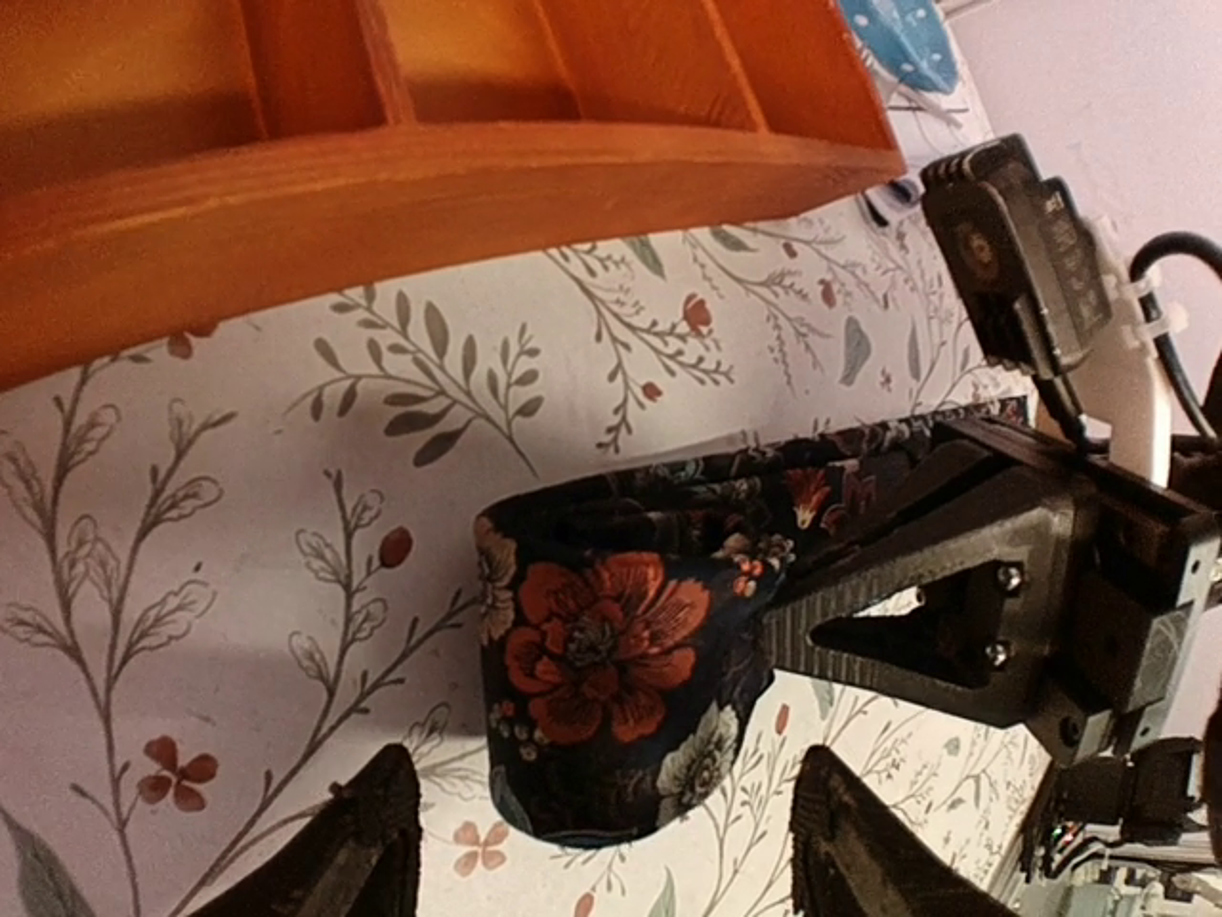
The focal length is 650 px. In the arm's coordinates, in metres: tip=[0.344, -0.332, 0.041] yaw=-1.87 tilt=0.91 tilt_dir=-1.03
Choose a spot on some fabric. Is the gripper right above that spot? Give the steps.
Fabric: pixel (631, 581)
Spot straight below the gripper: (606, 779)
Gap right in the picture ≈ -0.003 m
Gap up in the picture ≈ 0.033 m
Picture right, in the arm's axes = (cos(yaw), sin(yaw)) = (cos(-1.87), sin(-1.87)) = (-0.295, -0.956)
Picture up, in the arm's axes = (-sin(yaw), cos(yaw)) = (0.956, -0.295)
Move = gap right × picture right + gap up × picture up = -0.003 × (-0.295, -0.956) + 0.033 × (0.956, -0.295) = (0.032, -0.007) m
Target = tip + move = (0.344, -0.332) + (0.032, -0.007) = (0.376, -0.339) m
Distance to move = √(0.032² + (-0.007)²) = 0.033 m
Lined up (within 0.02 m)? 0.033 ≥ 0.02, so no
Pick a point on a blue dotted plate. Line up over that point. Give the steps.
Blue dotted plate: pixel (919, 62)
Spot straight below the gripper: (606, 779)
Gap right in the picture ≈ 0.234 m
Gap up in the picture ≈ 0.304 m
Picture right, in the arm's axes = (cos(yaw), sin(yaw)) = (cos(-1.87), sin(-1.87)) = (-0.295, -0.956)
Picture up, in the arm's axes = (-sin(yaw), cos(yaw)) = (0.956, -0.295)
Move = gap right × picture right + gap up × picture up = 0.234 × (-0.295, -0.956) + 0.304 × (0.956, -0.295) = (0.222, -0.313) m
Target = tip + move = (0.344, -0.332) + (0.222, -0.313) = (0.566, -0.645) m
Distance to move = √(0.222² + (-0.313)²) = 0.384 m
Already lined up (within 0.02 m)? 0.384 ≥ 0.02, so no
